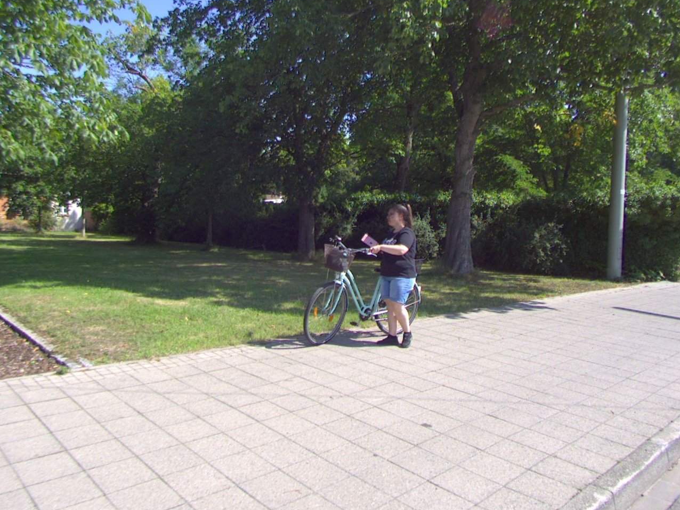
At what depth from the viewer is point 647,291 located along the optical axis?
1212 cm

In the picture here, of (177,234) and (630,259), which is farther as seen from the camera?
(177,234)

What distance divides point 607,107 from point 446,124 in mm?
5044

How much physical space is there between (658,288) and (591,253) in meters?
3.26

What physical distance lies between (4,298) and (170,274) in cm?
448

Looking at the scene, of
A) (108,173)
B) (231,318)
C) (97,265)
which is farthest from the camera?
(108,173)

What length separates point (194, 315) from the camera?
706cm

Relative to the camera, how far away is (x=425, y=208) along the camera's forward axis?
19554mm

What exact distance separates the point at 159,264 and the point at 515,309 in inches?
372

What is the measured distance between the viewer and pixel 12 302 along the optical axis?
7022 millimetres

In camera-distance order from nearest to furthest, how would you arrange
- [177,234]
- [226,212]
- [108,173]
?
[108,173] < [226,212] < [177,234]

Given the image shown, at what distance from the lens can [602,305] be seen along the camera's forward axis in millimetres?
9888

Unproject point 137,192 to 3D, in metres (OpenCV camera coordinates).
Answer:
(-9.26, -2.74, 23.41)

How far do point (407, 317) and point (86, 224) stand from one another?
43.7 metres

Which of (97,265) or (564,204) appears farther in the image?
(564,204)

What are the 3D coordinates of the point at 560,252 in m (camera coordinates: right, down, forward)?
(6.12, -0.08, 15.48)

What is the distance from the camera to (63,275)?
1047cm

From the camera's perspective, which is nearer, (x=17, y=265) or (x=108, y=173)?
(x=17, y=265)

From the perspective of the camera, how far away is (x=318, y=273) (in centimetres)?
569

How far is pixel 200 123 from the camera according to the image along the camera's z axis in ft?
52.7

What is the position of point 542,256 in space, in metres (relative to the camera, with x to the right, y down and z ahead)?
(5.67, 0.03, 15.55)

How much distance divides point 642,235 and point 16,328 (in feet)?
48.3

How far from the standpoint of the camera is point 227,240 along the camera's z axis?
25.1 m
